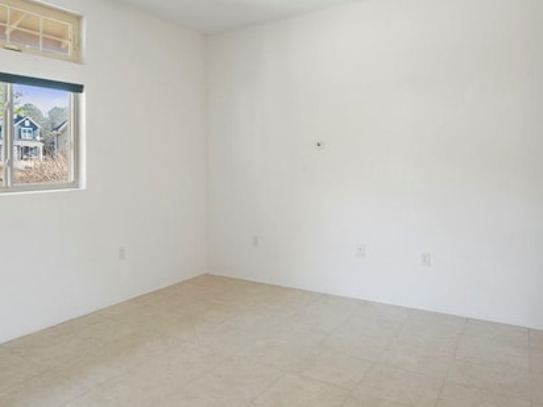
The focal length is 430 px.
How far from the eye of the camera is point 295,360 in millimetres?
2883

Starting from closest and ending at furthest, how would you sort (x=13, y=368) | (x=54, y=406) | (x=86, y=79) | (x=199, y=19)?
(x=54, y=406), (x=13, y=368), (x=86, y=79), (x=199, y=19)

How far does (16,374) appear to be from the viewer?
253cm

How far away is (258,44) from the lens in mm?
4626

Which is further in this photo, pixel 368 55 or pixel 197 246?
pixel 197 246

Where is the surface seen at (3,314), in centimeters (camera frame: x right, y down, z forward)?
(-197, 81, 300)

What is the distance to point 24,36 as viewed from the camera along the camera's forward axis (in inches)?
124

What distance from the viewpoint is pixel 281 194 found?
15.2 ft

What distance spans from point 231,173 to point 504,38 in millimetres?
2840

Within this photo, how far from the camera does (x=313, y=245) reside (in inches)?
175

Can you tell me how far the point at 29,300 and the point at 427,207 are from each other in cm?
338

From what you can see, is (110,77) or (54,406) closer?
(54,406)

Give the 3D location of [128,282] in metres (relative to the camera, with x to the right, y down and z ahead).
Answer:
(-1.39, 0.76, 4.06)

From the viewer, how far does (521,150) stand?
3.53 meters

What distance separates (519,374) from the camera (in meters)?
2.79

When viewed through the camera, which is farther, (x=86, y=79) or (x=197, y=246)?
(x=197, y=246)

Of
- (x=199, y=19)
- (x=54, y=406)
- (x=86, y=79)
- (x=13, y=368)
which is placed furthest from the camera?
(x=199, y=19)

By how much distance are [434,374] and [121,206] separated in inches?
114

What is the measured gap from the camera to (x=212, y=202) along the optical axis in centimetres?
506

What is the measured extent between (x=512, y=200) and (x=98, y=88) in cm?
357

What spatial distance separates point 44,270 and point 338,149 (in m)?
2.85

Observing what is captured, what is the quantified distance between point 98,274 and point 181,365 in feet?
4.77

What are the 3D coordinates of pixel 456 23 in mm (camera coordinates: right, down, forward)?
(1521, -1501, 3682)
